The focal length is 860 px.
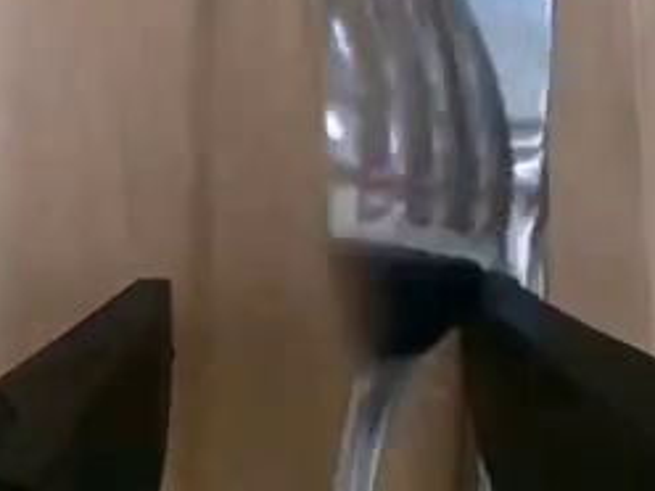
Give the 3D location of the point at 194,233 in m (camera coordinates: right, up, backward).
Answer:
(-0.018, 0.002, -0.116)

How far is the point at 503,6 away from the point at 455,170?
2.7 centimetres

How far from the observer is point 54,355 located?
80 millimetres

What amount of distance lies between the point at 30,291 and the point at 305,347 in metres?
0.04

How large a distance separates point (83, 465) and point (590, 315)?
8.7cm

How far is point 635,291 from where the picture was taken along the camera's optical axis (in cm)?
13.4

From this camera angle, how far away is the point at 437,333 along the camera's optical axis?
0.400 feet

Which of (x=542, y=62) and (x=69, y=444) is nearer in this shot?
(x=69, y=444)

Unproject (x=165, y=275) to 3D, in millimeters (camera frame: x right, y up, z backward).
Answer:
(-22, -4, -114)

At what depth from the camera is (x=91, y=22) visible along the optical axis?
0.11 meters

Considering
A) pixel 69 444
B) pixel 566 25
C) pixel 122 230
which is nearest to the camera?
pixel 69 444

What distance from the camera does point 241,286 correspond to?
11.7cm

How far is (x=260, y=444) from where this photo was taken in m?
0.12

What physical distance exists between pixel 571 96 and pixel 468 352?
0.05 meters

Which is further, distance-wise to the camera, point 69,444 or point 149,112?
point 149,112

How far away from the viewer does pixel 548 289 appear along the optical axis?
0.425 ft

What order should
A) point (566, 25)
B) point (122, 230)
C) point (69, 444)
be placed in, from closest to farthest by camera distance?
point (69, 444) < point (122, 230) < point (566, 25)

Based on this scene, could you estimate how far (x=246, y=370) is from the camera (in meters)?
0.12

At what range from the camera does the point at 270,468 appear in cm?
11.7

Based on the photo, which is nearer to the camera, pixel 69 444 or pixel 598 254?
pixel 69 444

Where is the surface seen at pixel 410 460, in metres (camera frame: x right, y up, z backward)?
(0.011, -0.029, -0.121)
